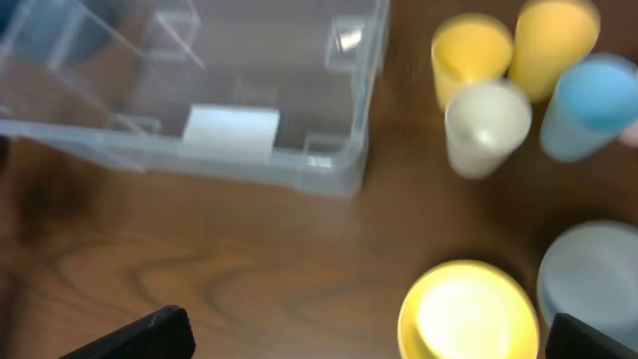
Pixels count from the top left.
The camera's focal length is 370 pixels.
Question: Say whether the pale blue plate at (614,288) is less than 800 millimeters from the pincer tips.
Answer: Yes.

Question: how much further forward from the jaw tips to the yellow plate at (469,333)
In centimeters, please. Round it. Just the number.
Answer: 20

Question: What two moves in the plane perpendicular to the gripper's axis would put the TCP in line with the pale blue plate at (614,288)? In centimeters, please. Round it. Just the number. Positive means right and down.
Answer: 24, 15

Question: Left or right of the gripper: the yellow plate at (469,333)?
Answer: right

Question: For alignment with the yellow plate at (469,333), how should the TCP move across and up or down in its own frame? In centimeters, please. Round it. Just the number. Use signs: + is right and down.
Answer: 10, 19

